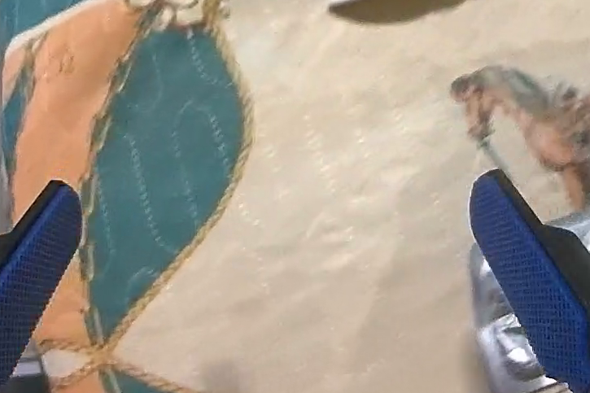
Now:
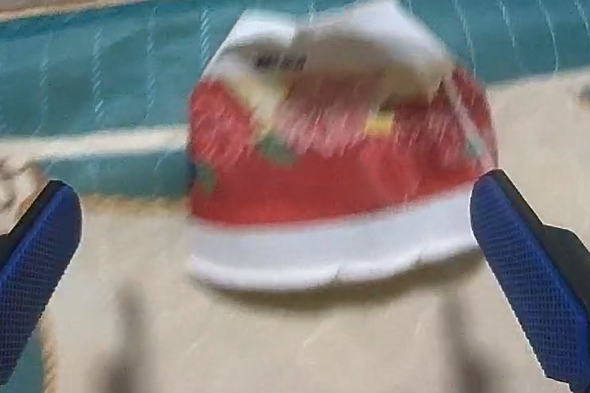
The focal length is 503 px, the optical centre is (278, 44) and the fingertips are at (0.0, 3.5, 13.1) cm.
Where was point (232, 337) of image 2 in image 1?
[368, 43]
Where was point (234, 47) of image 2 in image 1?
out of view
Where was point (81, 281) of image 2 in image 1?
[258, 35]
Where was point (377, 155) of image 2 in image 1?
out of view
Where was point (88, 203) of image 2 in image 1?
out of view
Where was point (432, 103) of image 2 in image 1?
out of view
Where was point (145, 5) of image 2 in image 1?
out of view
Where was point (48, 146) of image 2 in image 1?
out of view
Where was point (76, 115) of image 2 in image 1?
out of view
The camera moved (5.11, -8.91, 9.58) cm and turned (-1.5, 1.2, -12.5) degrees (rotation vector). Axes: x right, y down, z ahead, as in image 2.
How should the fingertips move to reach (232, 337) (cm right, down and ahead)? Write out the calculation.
Match in image 1: (368, 43)
Lens distortion: too large to triangulate
Depth by eye ≈ 13.7 cm
Right of the camera ≈ -1.4 cm
Down from the camera ≈ 9.1 cm
Offset = (right, down, depth) - fingertips = (-1.4, 9.1, 13.7) - (0.0, 3.5, 13.1) = (-1.4, 5.6, 0.6) cm
Between the fingers? no
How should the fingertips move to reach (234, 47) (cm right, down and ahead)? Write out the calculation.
Match in image 1: out of view, so can't triangulate
Depth by eye ≈ 13.6 cm
Right of the camera = (x - centre x) * depth / focal length = (234 - 278) * 13.6 / 503 = -1.2 cm
Down from the camera = (y - centre y) * depth / focal length = (47 - 44) * 13.6 / 503 = 0.1 cm
Offset = (right, down, depth) - fingertips = (-1.2, 0.1, 13.6) - (0.0, 3.5, 13.1) = (-1.2, -3.4, 0.5) cm
Between the fingers? no
